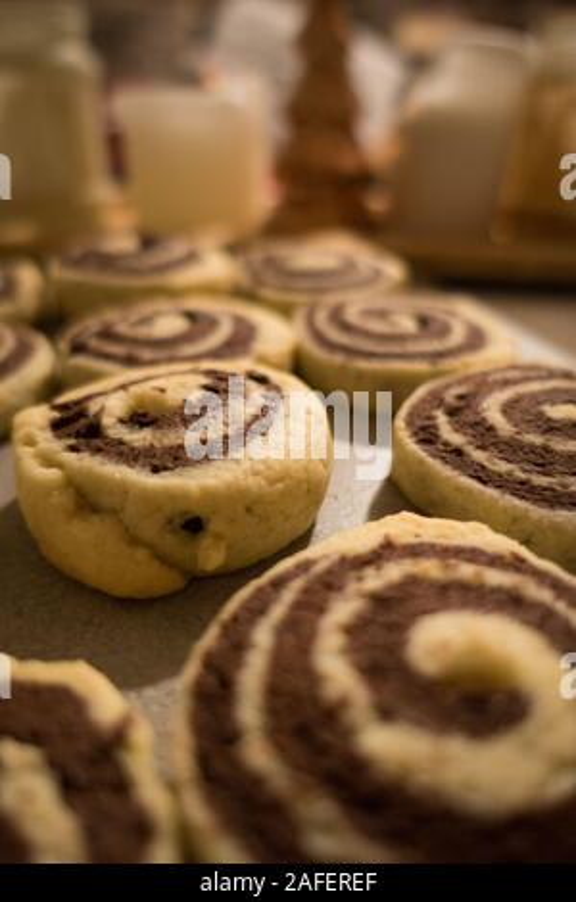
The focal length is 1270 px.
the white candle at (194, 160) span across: 80 mm
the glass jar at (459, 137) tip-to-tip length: 110 mm
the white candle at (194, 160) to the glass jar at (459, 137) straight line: 136 mm
